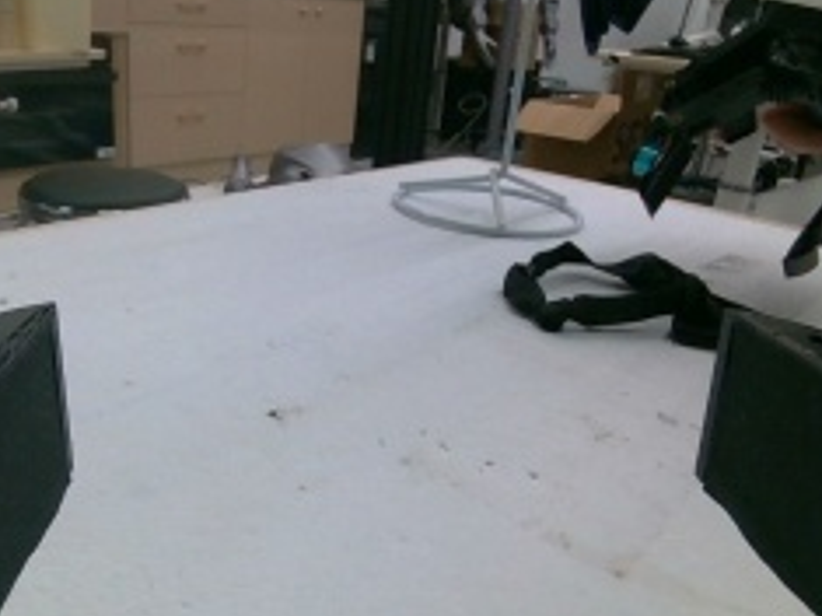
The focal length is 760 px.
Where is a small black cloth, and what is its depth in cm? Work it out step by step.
Location: (669, 295)
Edge pixels: (505, 280), (741, 307)
Size in the image = sqrt((741 - 505)^2 + (307 - 280)^2) = 238 px
True size: about 11.0 cm
Depth = focal length * true size / size in the image = 760 * 11.0 / 238 = 35.1 cm
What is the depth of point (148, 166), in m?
3.059
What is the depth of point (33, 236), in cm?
43.3
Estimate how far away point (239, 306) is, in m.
0.358
